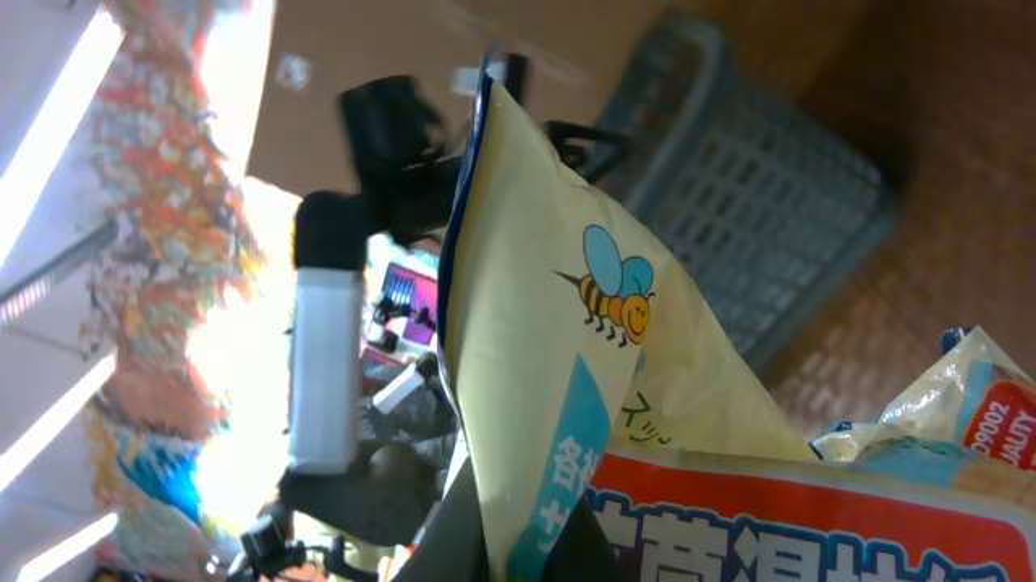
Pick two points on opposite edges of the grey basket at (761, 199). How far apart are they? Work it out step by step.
Actual size ~ 35.6 cm
Edge pixels: (620, 86), (835, 287)
Size in pixels = sqrt((835 - 620)**2 + (287 - 86)**2) = 294 px
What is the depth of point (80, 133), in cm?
214.2
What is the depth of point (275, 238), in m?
2.42
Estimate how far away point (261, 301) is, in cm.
259.4
